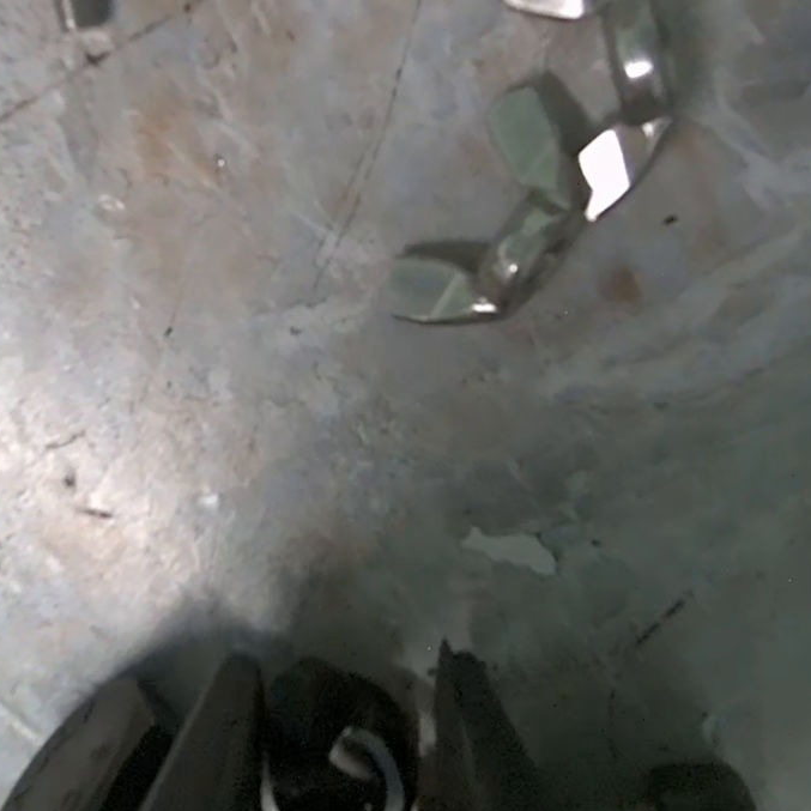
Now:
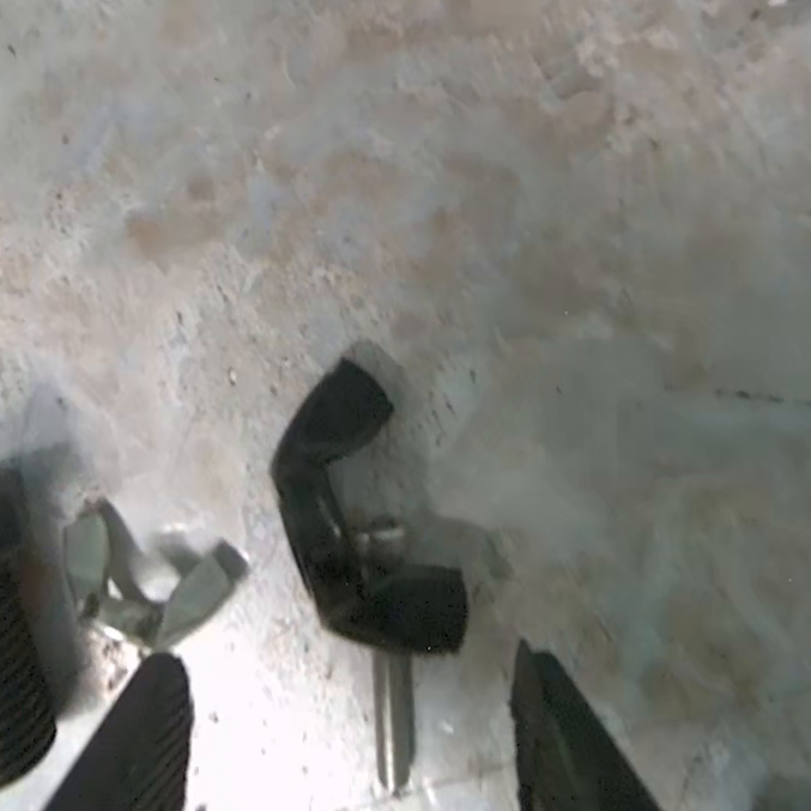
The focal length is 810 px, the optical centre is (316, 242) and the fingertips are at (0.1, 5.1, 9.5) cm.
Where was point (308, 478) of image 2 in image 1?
out of view
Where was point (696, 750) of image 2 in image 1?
out of view
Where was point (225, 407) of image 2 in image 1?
out of view
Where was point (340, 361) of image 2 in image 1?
out of view
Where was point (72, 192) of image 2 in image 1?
out of view
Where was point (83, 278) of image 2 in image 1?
out of view
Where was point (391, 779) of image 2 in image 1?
[77, 29]
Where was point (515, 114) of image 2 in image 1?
out of view
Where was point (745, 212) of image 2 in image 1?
out of view
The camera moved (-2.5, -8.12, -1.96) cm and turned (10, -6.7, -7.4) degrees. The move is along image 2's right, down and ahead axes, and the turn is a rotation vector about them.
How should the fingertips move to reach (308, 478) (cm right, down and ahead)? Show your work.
Same point in image 1: out of view, so can't triangulate
Depth ≈ 11.9 cm
Right of the camera ≈ -0.1 cm
Down from the camera ≈ 3.2 cm
From the fingertips = (right, down, depth) - fingertips = (-0.1, 3.2, 11.9) - (0.1, 5.1, 9.5) = (-0.2, -1.9, 2.4) cm
Would the fingertips close on that exact spot? no
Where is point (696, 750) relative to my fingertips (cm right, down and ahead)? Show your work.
Same point in image 1: out of view, so can't triangulate
Depth ≈ 11.1 cm
Right of the camera ≈ 5.2 cm
Down from the camera ≈ 6.5 cm
From the fingertips = (right, down, depth) - fingertips = (5.2, 6.5, 11.1) - (0.1, 5.1, 9.5) = (5.1, 1.4, 1.6) cm
Would the fingertips close on that exact spot? no
